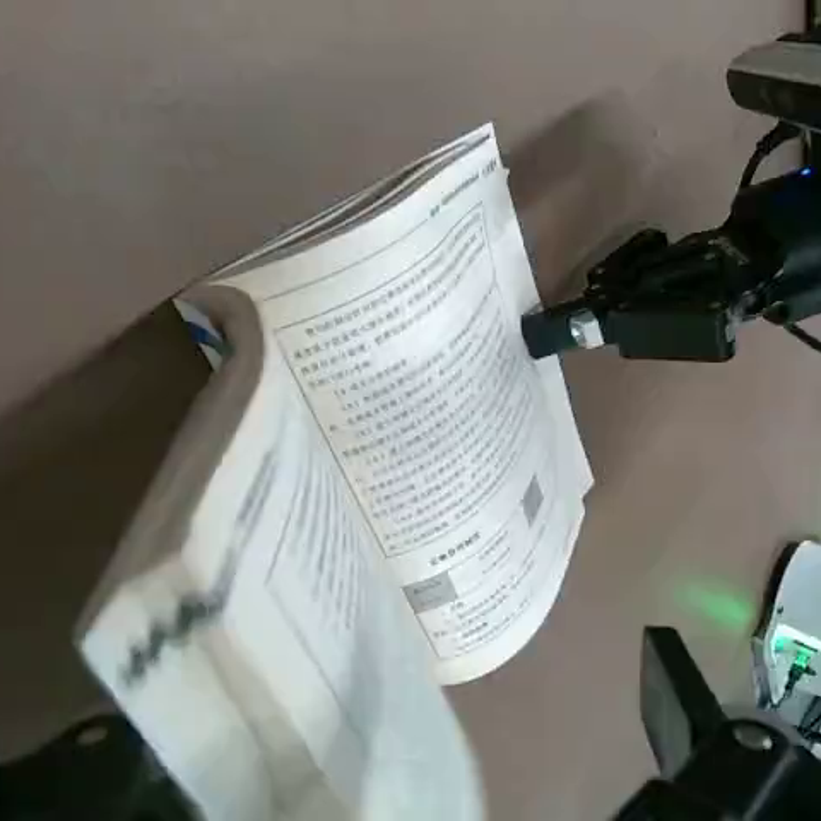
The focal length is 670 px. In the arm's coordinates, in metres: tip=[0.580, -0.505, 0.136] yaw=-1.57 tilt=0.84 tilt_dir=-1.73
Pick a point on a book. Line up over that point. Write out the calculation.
Book: at (308, 659)
Where the gripper would land: (358, 585)
Offset right in the picture ≈ -0.036 m
Offset up in the picture ≈ 0.009 m (as if seen from straight overhead; perspective puts the point's pixel below the landing spot)
Picture right, in the arm's axes = (cos(yaw), sin(yaw)) = (cos(-1.57), sin(-1.57)) = (0.001, -1.000)
Picture up, in the arm's axes = (-sin(yaw), cos(yaw)) = (1.000, 0.001)
Move = offset right · picture right + offset up · picture up = -0.036 · (0.001, -1.000) + 0.009 · (1.000, 0.001) = (0.009, 0.036) m
Target = tip + move = (0.580, -0.505) + (0.009, 0.036) = (0.589, -0.469) m
Length of the move = √(0.009² + 0.036²) = 0.037 m
Lined up already (within 0.02 m)? 0.037 ≥ 0.02, so no
